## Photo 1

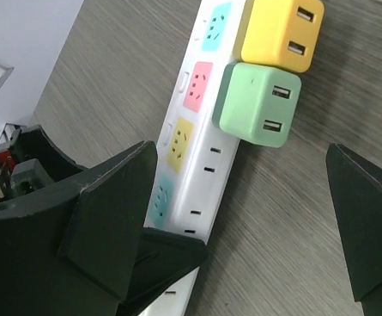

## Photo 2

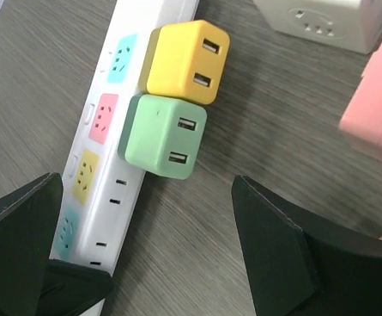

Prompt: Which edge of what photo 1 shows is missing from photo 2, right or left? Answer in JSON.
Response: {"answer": "left"}

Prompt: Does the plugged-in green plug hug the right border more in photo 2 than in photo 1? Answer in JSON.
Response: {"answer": "no"}

